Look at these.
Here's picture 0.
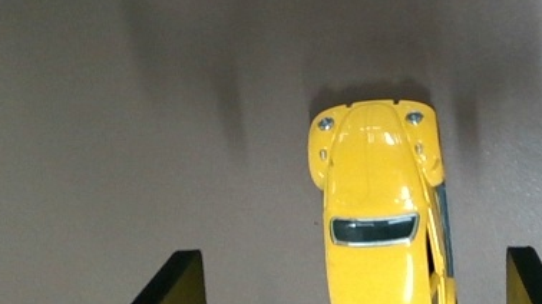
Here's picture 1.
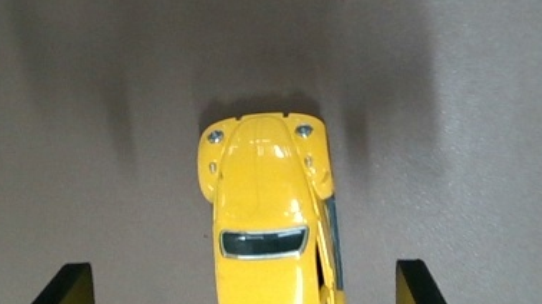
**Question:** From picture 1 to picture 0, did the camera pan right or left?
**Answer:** left

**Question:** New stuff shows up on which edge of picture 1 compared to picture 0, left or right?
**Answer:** right

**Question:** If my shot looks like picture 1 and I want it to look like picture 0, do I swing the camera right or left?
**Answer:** left

